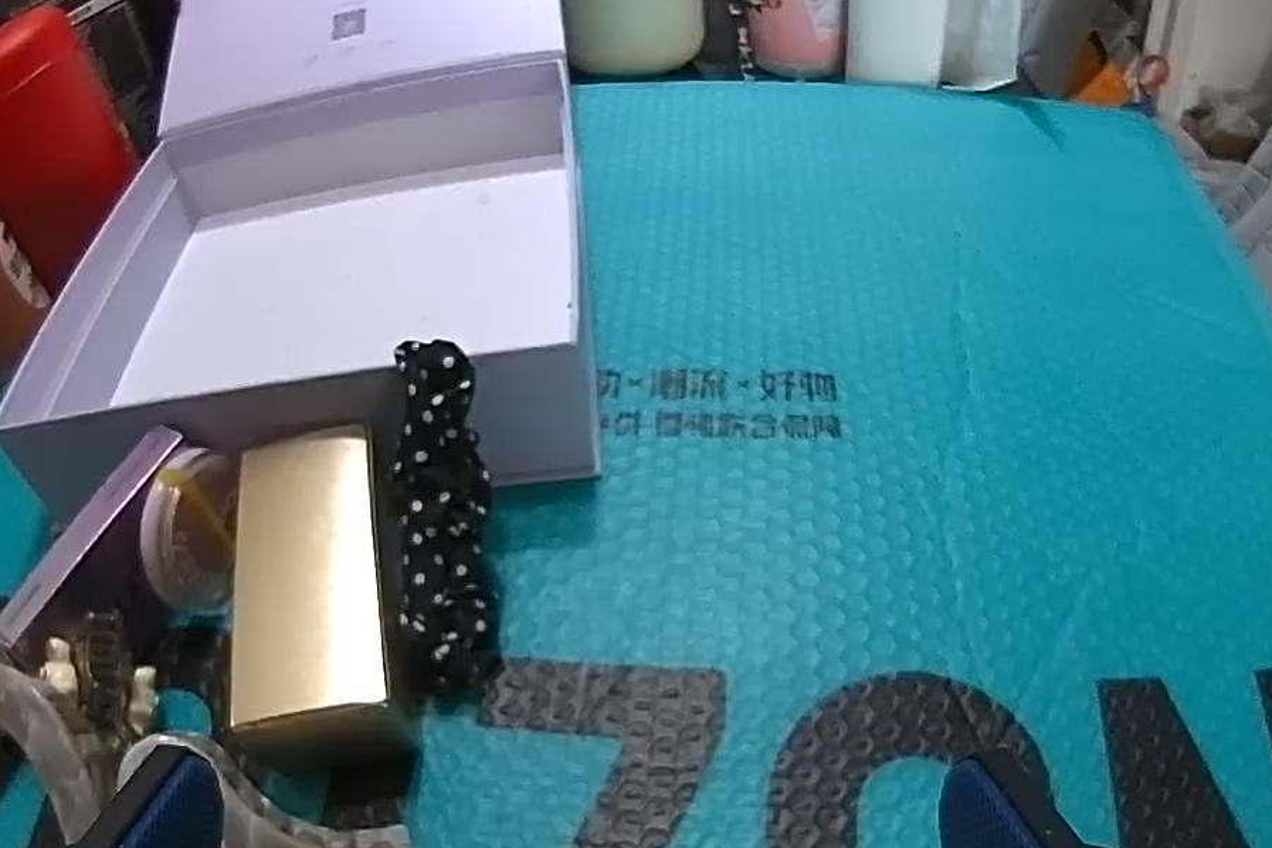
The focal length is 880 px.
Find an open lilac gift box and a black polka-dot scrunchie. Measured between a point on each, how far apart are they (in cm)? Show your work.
Open lilac gift box: pixel (332, 277), depth ≈ 39.1 cm
Black polka-dot scrunchie: pixel (441, 504), depth ≈ 24.4 cm
Offset across the image ≈ 13.1 cm
Depth offset = 39.1 - 24.4 = 14.7 cm
Distance = √(offset across the image² + depth offset²) = √(13.1² + 14.7²) = 19.7 cm
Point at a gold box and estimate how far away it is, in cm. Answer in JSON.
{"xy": [314, 596], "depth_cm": 23.4}
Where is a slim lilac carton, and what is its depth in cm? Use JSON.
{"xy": [91, 539], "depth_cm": 24.1}
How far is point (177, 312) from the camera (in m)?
0.39
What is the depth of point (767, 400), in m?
0.31
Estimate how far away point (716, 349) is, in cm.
33.2
